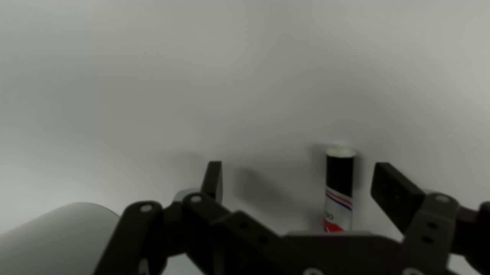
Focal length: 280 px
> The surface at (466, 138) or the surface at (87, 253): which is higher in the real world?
The surface at (87, 253).
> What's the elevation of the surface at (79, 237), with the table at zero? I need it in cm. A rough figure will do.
3cm.
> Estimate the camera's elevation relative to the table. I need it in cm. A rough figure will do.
17cm.
